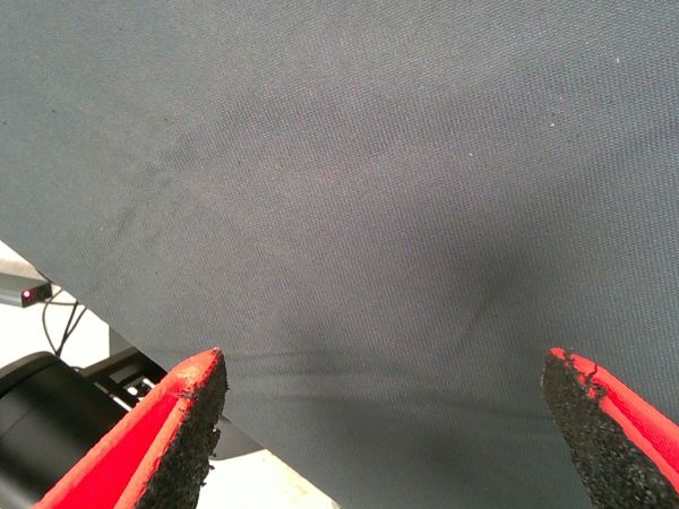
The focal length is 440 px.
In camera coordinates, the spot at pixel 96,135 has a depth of 15.6 centimetres.
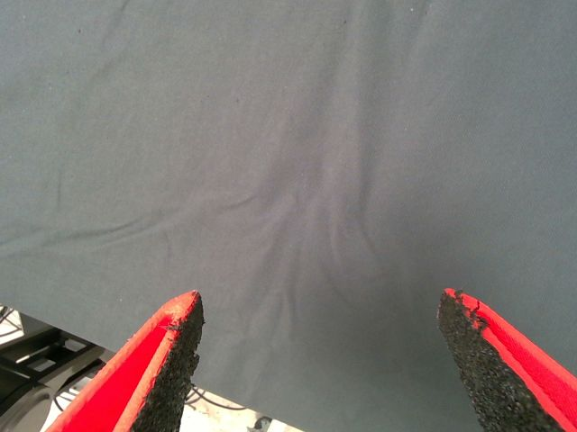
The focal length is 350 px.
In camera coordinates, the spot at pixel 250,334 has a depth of 23.3 centimetres.
